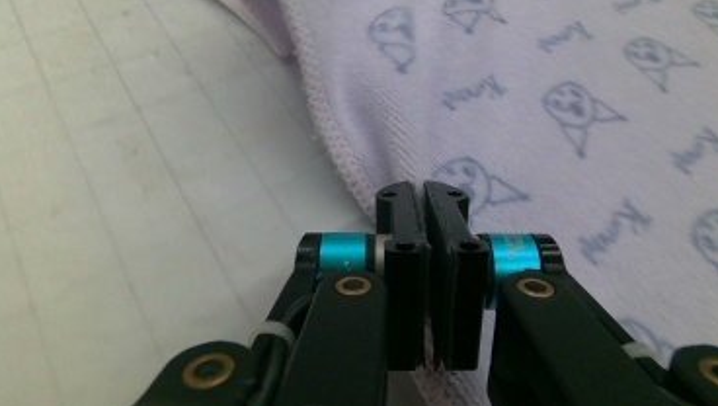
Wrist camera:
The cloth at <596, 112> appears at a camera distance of 5.6 in.
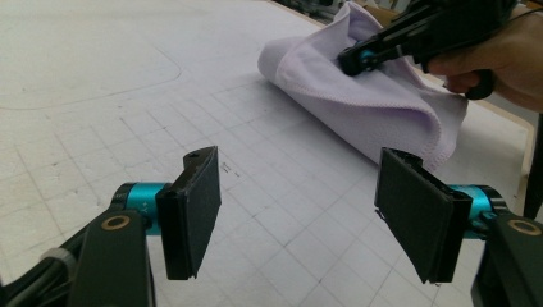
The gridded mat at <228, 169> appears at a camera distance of 7.1 in.
